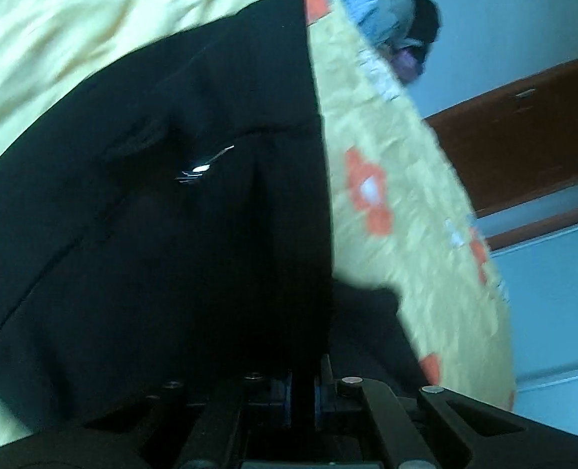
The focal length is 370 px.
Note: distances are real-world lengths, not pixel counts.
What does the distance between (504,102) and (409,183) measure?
6.805ft

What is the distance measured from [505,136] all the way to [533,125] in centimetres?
22.1

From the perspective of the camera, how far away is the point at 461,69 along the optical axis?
202.3 cm

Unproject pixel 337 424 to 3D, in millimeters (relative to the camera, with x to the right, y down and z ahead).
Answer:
(13, 51, 90)

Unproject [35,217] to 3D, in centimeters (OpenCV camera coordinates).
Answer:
(-11.1, -1.1, 13.6)

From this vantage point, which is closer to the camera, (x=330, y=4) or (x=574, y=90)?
(x=330, y=4)

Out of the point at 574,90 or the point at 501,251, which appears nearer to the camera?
the point at 501,251

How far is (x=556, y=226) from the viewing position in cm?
130.5

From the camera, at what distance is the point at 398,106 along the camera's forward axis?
0.599 m

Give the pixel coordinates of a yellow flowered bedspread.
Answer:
(14,39)

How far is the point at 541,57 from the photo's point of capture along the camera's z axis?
5.745 ft

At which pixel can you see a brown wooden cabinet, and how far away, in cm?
[564,108], 182.4 cm

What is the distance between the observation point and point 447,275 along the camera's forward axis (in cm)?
50.8

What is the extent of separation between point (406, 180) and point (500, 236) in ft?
4.220

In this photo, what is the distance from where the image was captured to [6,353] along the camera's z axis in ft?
0.371

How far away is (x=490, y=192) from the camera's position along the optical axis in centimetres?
238.0

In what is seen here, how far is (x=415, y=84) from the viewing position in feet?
7.214

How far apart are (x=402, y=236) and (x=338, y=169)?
126mm

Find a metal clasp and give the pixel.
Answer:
(201, 169)

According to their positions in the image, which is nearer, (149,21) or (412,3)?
(149,21)
